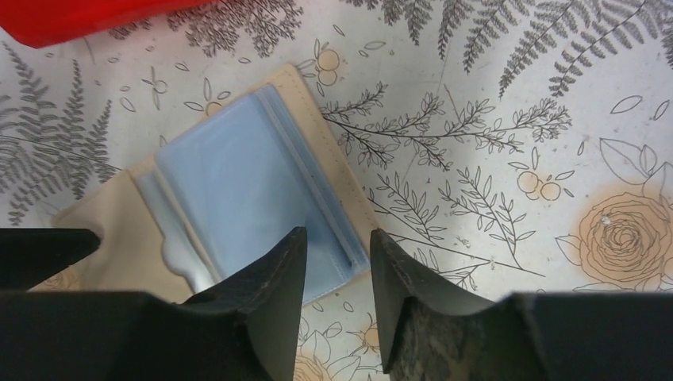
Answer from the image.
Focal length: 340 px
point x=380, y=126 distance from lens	158 mm
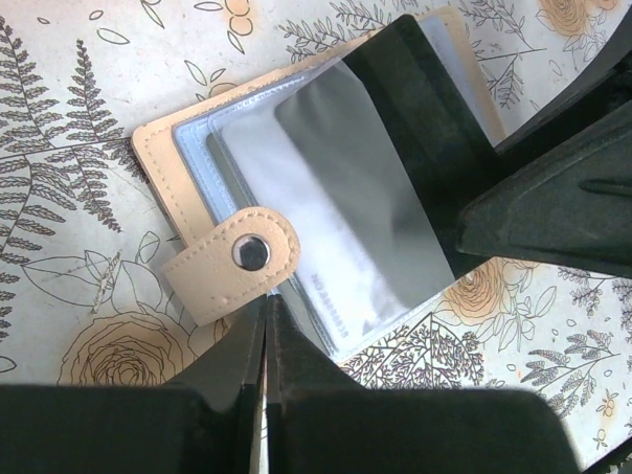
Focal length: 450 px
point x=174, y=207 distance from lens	139 mm
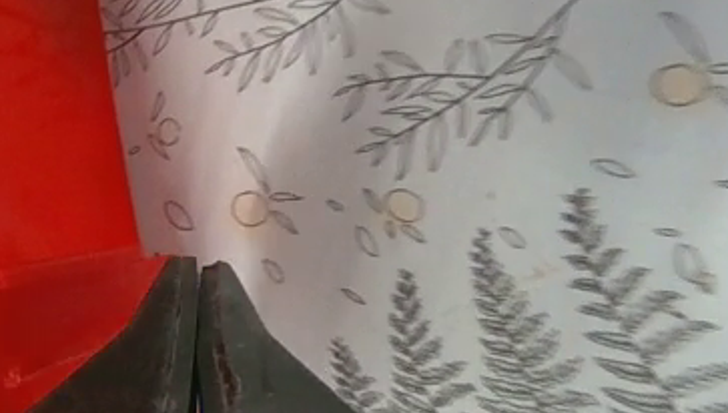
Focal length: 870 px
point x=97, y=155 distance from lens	184 mm
